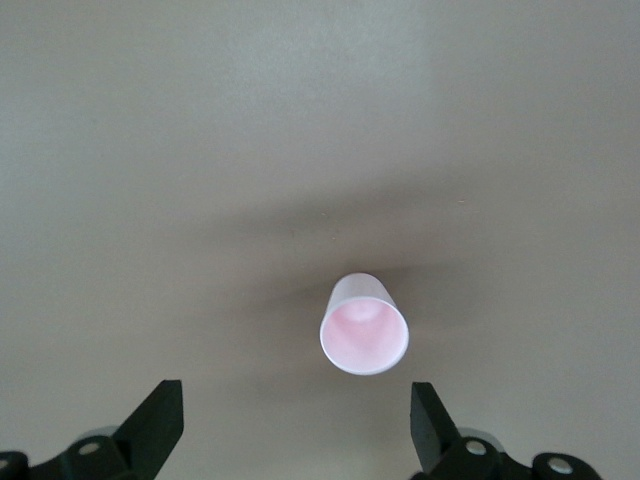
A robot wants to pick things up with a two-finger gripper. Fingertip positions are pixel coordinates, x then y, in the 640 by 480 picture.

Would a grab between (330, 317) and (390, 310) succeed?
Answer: No

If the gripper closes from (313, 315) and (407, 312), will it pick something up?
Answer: Yes

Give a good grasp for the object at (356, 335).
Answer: [[314, 317], [407, 303]]

